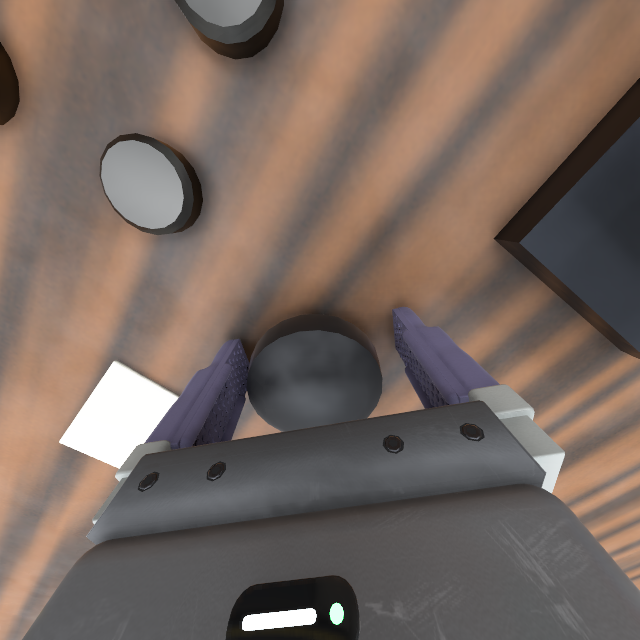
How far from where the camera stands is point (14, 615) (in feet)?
1.050

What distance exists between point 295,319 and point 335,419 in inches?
2.38

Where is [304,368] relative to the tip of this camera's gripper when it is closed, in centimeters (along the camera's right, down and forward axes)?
(-0.7, 1.0, -3.3)

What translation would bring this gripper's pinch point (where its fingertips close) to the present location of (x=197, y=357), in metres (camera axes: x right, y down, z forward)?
(-0.079, 0.010, 0.004)

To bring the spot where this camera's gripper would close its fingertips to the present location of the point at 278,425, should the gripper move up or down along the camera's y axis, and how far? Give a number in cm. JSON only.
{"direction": "down", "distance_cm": 4.5}

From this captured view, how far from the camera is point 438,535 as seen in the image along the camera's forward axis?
0.128 ft

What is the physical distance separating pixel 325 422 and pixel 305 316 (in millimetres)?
61

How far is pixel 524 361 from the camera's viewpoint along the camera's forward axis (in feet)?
0.535

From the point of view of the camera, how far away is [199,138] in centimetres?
10.8

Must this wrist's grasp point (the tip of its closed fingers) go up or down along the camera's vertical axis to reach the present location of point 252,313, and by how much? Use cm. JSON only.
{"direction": "up", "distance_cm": 1.9}

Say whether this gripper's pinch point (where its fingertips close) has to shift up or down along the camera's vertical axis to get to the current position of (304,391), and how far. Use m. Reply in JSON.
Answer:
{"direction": "down", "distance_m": 0.023}

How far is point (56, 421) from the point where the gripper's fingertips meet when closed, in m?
0.205

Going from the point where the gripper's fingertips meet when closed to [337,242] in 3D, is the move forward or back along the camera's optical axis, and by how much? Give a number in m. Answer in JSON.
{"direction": "back", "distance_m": 0.025}

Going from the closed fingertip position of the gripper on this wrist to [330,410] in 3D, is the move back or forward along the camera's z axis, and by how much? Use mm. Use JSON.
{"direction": "back", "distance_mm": 21}

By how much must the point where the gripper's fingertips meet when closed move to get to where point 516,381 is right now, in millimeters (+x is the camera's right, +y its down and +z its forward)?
(140, 29, 17)

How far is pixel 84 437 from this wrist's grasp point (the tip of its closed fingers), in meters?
0.194

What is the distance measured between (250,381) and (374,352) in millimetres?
70

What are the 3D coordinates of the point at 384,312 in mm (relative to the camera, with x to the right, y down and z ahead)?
(39, -5, 146)

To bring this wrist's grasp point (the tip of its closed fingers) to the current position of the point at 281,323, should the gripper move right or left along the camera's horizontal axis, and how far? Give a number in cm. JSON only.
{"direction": "left", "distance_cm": 2.0}

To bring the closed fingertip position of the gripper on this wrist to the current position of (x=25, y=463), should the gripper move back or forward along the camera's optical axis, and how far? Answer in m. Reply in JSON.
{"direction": "forward", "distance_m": 0.043}
